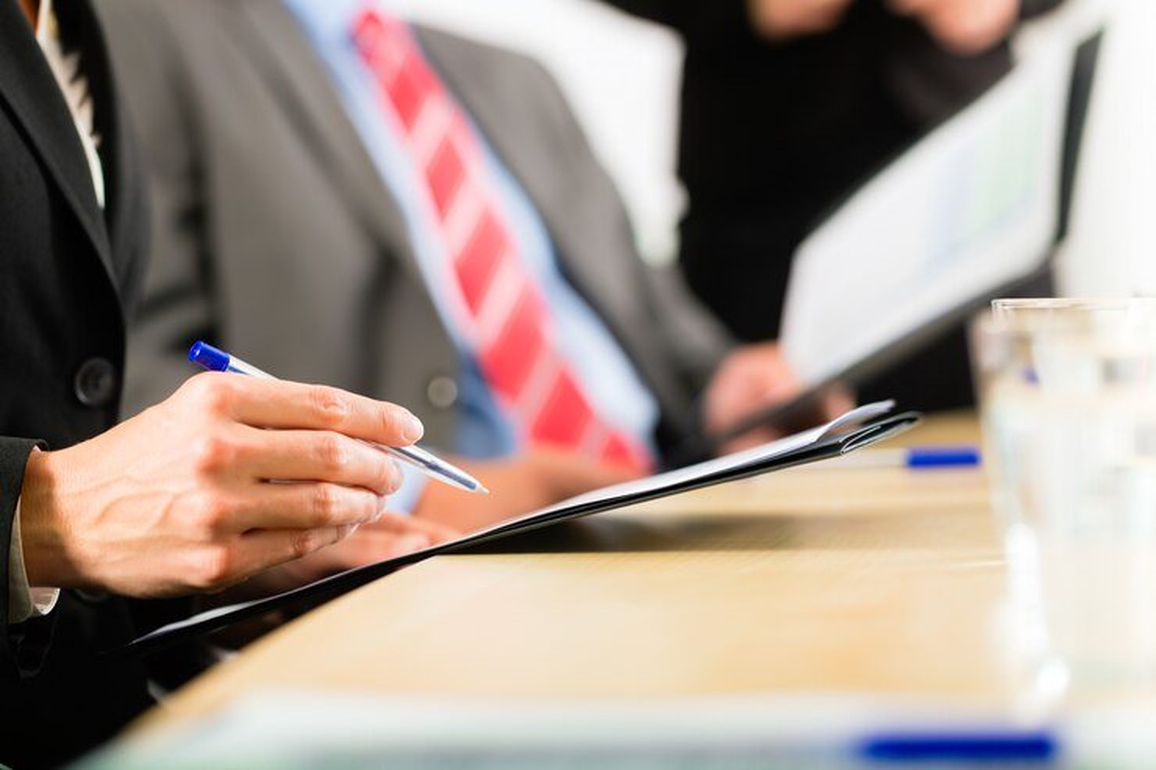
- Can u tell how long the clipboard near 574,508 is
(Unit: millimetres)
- 263 mm
